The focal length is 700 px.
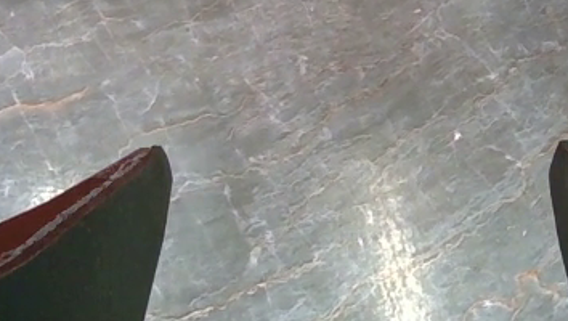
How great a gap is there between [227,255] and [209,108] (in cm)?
7.6

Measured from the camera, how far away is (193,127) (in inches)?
14.32

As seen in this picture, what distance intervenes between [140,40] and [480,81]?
18.7cm

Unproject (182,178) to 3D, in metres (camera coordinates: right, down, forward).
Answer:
(-0.050, 0.008, 0.362)

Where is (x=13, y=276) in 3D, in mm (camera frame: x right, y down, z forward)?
(-32, 14, 90)

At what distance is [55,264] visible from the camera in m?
0.10

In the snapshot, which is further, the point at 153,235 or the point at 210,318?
the point at 210,318

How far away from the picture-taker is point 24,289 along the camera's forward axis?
0.303 feet

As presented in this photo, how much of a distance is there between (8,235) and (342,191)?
279mm

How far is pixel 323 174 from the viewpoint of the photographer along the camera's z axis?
0.37m

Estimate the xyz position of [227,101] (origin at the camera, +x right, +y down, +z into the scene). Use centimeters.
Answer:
(-2.9, -3.1, 36.6)

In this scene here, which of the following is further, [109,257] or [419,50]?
[419,50]

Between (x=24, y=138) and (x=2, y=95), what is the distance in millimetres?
24

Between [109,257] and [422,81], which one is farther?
[422,81]

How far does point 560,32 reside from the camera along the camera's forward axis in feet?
1.28

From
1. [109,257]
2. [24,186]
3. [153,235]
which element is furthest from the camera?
[24,186]

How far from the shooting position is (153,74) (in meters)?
0.36

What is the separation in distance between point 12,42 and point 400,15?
0.20 metres

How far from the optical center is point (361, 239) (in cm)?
37.2

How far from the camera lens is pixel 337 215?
371mm

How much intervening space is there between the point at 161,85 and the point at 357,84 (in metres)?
0.10

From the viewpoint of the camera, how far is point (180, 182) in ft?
1.19

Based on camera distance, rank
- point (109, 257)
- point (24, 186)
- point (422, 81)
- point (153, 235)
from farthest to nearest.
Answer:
point (422, 81) → point (24, 186) → point (153, 235) → point (109, 257)
